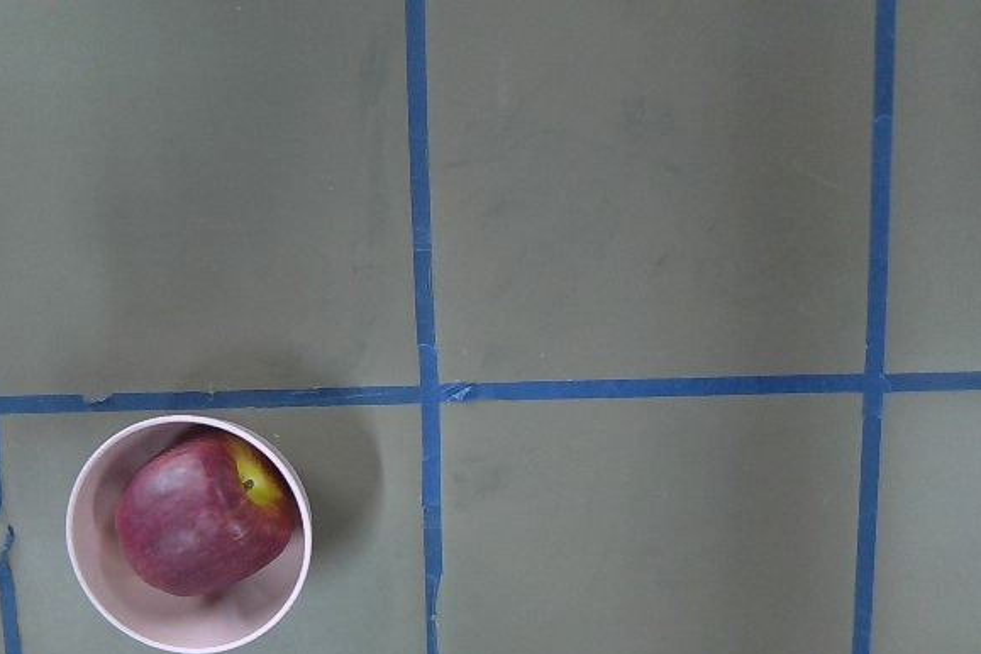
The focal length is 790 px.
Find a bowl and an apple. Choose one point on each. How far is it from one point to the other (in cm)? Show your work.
Bowl: at (192, 626), depth: about 39.9 cm
Apple: at (207, 512), depth: about 37.1 cm
Offset in the image plane: about 6.4 cm
Depth offset = 39.9 - 37.1 = 2.8 cm
Distance = sqrt(offset in the image plane^2 + depth offset^2) = sqrt(6.4^2 + 2.8^2) = 7.0 cm
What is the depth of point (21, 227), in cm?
41.4
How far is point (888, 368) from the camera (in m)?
0.413
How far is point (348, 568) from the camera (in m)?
0.438
